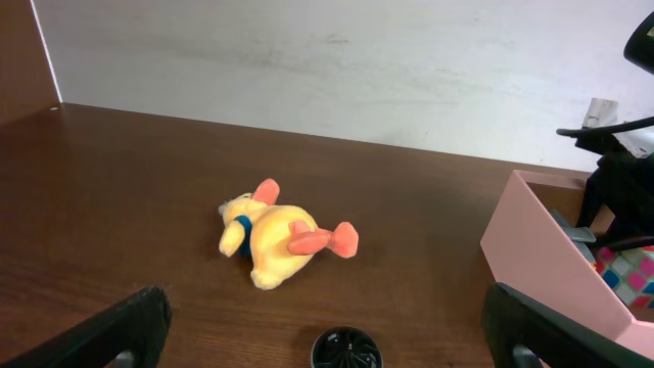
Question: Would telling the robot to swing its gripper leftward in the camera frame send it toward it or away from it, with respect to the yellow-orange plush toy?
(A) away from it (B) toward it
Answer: B

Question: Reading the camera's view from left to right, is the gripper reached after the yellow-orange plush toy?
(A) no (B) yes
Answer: B

